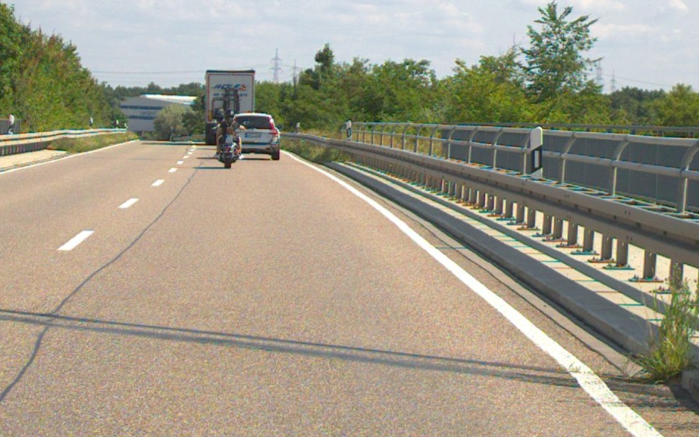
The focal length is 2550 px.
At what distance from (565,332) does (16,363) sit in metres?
4.32

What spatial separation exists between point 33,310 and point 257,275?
194 inches

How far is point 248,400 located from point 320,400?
1.38ft

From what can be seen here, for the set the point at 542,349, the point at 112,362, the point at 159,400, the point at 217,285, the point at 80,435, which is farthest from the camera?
the point at 217,285

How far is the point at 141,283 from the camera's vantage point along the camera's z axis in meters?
22.2

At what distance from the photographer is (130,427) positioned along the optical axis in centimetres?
1253

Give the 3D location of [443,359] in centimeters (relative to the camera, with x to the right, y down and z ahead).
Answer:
(58, 87, 1582)

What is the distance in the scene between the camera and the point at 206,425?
12623mm

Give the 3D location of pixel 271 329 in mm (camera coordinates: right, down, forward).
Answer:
(-545, 769, 17823)

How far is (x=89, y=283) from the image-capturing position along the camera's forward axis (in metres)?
22.2

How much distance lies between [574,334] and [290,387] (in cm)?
400

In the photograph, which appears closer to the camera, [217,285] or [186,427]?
[186,427]

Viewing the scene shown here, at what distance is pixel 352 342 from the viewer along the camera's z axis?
16.9 m

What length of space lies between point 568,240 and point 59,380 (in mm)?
14745

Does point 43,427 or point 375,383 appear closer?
point 43,427

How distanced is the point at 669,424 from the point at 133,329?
18.7 ft

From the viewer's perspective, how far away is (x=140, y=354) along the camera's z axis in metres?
16.1

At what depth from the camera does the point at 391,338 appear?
56.7 ft

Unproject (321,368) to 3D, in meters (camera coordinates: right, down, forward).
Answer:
(-0.17, 0.89, 15.30)

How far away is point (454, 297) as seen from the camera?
69.5ft

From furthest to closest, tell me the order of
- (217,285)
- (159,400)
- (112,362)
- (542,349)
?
1. (217,285)
2. (542,349)
3. (112,362)
4. (159,400)

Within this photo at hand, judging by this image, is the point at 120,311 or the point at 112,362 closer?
the point at 112,362

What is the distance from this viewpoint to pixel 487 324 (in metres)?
18.4
